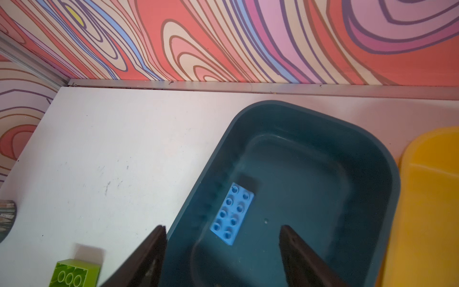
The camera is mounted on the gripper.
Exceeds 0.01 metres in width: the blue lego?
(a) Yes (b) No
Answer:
(a)
